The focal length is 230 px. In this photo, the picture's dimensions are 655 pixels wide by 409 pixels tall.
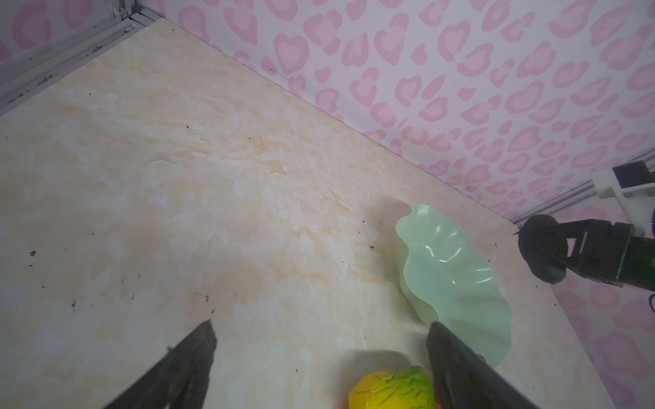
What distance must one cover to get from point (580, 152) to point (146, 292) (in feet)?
3.16

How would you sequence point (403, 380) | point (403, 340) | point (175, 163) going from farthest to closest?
point (403, 340) → point (175, 163) → point (403, 380)

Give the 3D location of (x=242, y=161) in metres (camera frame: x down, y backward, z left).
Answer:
(-0.057, -0.336, 0.113)

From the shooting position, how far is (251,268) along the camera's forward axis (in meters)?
0.26

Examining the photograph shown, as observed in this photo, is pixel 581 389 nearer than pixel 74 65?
No

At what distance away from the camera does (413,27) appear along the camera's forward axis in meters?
0.44

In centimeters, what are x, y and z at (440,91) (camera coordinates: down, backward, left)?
(-23.9, -52.0, -27.4)

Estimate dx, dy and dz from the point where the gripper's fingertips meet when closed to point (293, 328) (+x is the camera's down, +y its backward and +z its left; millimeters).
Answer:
(77, -157, 28)

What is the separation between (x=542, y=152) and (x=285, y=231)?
2.419ft

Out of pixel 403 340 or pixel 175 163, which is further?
pixel 403 340

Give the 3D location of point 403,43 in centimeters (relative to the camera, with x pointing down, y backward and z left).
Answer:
(-29.9, -45.7, -16.7)

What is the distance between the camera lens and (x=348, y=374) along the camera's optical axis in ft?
0.84

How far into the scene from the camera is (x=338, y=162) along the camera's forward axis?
0.45 m

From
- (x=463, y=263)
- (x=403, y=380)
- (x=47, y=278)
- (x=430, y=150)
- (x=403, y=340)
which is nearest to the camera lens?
(x=47, y=278)

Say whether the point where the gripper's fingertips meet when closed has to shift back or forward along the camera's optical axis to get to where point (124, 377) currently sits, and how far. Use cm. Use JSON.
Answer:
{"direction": "forward", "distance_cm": 7.8}

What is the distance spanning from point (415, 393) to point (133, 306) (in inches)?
11.03

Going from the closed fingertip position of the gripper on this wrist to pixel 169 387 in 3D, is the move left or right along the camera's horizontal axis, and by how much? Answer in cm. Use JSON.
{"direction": "left", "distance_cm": 4.3}

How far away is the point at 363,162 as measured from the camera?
0.50 metres

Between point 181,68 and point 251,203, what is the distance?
25.3cm

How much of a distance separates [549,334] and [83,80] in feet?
3.08

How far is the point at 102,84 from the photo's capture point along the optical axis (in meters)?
0.29

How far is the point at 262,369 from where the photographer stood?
0.22 metres

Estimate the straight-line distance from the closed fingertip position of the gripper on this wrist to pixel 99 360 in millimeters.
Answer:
190

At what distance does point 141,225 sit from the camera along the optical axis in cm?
23.0

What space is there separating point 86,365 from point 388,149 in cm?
60.0

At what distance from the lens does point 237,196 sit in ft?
0.99

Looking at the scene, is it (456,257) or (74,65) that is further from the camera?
(456,257)
